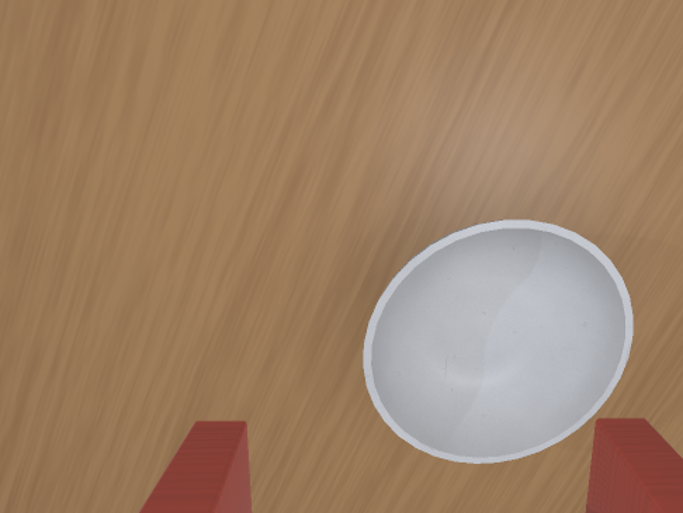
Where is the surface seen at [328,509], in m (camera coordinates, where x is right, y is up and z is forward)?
(-0.006, -0.117, 0.278)

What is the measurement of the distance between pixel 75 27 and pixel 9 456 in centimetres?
17.5

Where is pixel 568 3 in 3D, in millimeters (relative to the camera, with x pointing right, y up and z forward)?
(80, 89, 202)

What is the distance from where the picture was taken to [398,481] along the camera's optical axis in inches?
10.81

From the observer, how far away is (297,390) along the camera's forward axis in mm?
253

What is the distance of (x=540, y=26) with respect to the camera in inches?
8.03

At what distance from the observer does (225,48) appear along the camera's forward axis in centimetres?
20.2

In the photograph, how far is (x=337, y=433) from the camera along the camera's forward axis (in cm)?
26.3

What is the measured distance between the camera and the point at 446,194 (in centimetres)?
22.5

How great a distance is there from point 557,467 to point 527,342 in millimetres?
75

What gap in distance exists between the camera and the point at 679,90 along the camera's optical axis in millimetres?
215

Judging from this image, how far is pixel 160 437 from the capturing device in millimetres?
258
